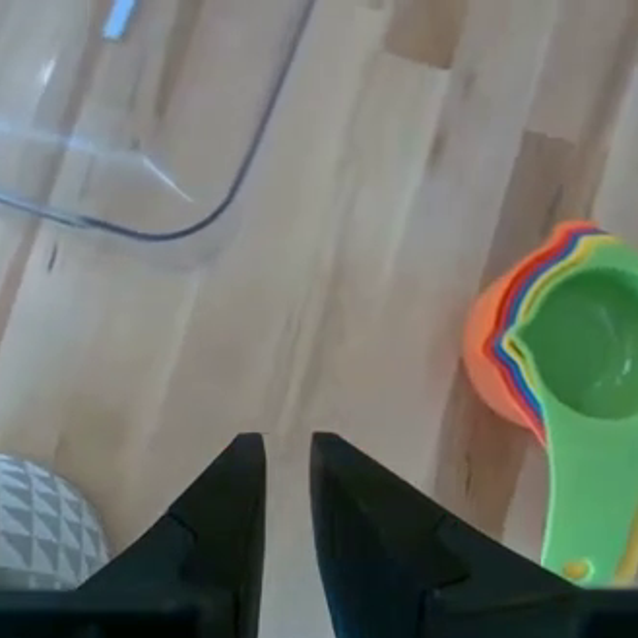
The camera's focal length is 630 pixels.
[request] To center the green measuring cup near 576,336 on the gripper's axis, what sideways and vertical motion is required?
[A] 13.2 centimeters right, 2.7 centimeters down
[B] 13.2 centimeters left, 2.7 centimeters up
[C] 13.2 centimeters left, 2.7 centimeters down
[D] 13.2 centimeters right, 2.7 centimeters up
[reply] A
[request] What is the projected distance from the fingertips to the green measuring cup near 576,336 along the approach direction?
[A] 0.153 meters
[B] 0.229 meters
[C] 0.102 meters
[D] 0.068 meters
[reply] A
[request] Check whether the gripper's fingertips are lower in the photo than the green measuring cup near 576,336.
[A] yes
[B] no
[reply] A
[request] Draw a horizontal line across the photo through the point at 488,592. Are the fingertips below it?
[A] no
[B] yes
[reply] A
